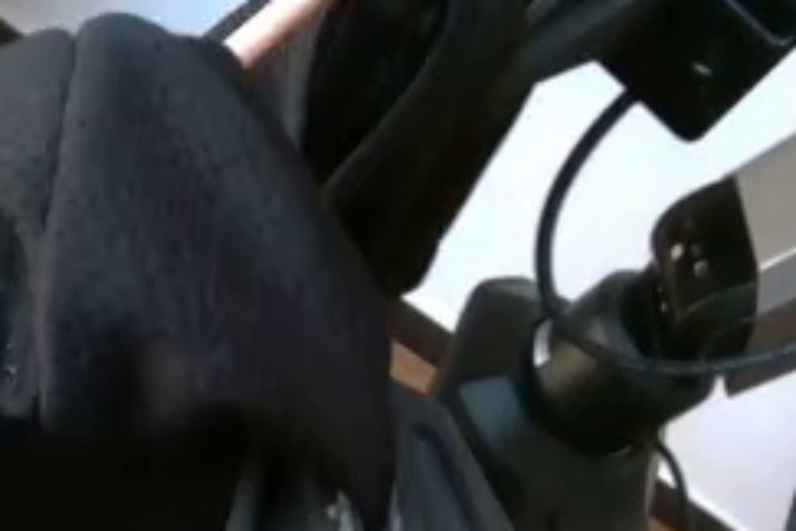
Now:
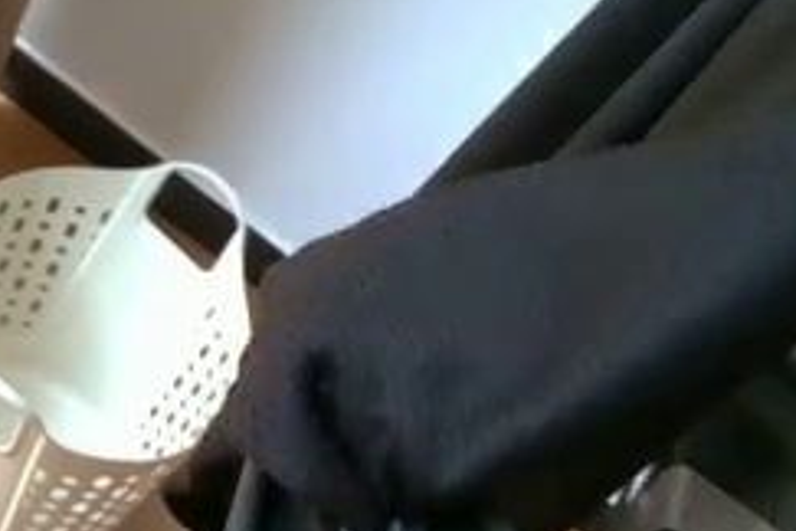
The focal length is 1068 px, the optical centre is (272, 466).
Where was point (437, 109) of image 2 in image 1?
out of view
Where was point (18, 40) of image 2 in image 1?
out of view
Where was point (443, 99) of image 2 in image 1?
out of view
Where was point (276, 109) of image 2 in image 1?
out of view
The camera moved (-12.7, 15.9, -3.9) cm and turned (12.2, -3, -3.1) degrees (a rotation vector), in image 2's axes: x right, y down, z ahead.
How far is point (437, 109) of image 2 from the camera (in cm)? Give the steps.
In image 1: out of view, so can't triangulate
Depth ≈ 154.0 cm
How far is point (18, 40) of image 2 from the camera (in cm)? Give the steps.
In image 1: out of view, so can't triangulate
Depth ≈ 174.8 cm
